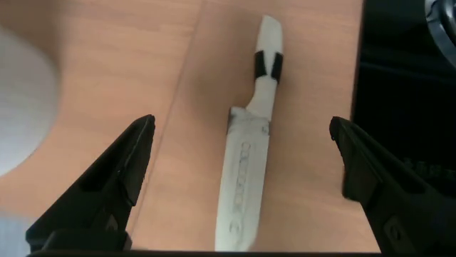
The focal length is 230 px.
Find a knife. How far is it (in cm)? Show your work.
Location: (246, 171)
Opposite edges: (227, 131), (268, 137)
Apparent size = √((268 - 227)² + (137 - 131)²) = 41 px
True size ≈ 4.6 cm
Distance = focal length · true size / apparent size = 230 · 4.6 / 41 = 25.8 cm
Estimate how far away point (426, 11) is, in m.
0.301
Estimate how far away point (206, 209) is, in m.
0.252
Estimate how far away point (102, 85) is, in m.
0.294
